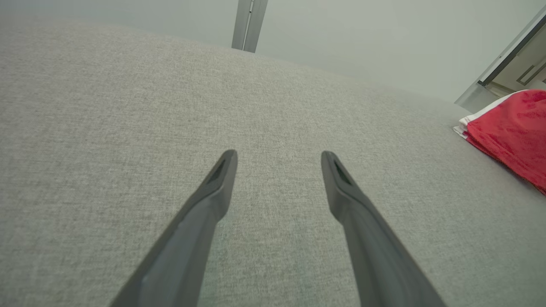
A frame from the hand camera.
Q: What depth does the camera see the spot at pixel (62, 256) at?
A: about 0.096 m
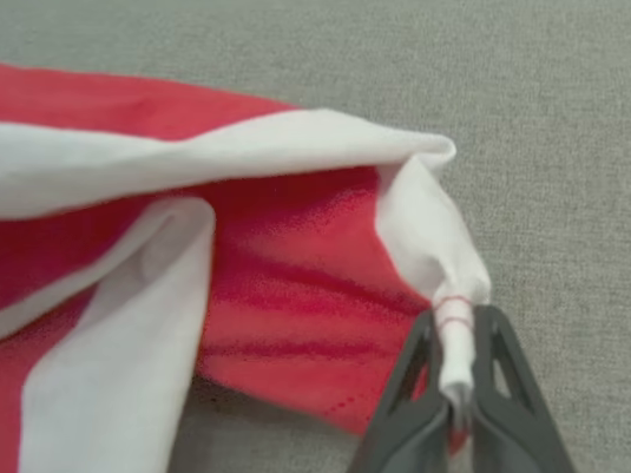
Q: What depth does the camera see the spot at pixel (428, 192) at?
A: about 0.117 m
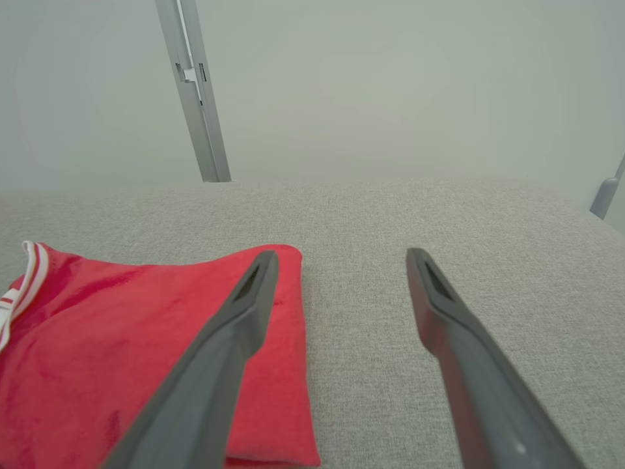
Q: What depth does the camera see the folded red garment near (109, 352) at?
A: about 0.187 m
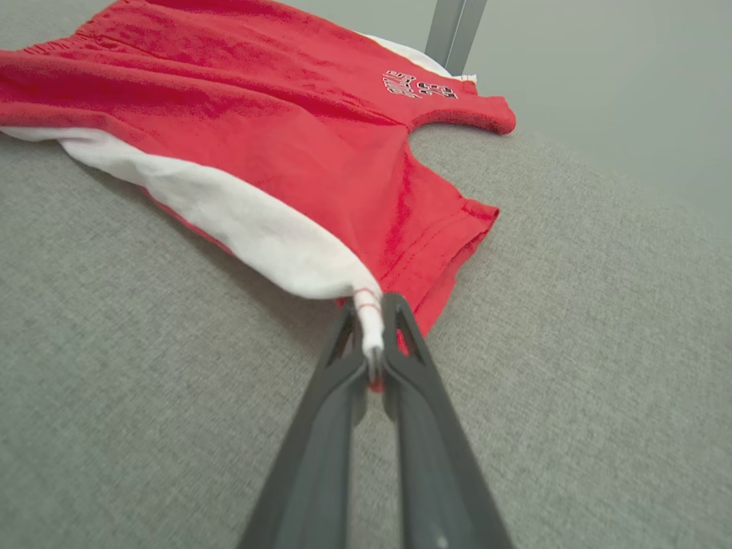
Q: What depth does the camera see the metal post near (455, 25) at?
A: about 0.586 m
